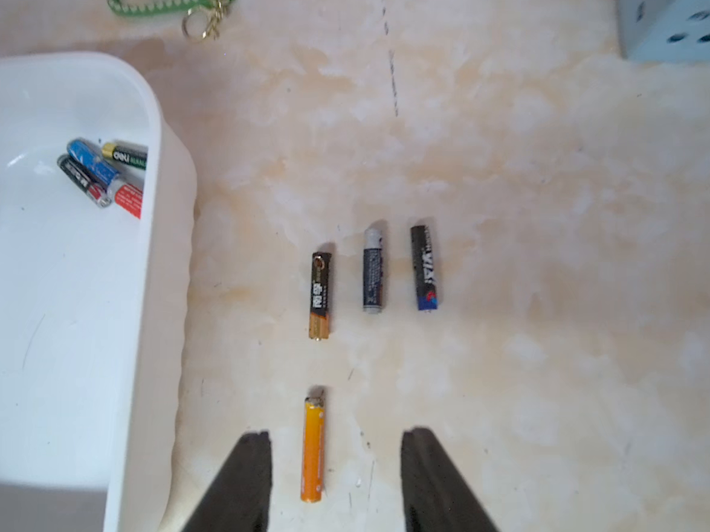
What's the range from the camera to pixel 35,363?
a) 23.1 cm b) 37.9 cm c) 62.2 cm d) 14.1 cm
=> a
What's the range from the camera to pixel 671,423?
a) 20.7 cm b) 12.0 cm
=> a
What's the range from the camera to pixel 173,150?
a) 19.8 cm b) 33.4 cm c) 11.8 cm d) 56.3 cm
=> a
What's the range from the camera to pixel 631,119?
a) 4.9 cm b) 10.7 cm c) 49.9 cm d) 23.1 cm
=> d
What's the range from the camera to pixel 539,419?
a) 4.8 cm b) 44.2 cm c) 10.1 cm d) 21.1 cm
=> d
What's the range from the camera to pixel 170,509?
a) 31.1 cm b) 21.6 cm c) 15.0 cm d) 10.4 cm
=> b
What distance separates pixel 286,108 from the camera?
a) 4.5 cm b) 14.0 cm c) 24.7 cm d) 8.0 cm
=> c
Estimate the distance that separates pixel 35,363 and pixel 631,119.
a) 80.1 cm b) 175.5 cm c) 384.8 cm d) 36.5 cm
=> d
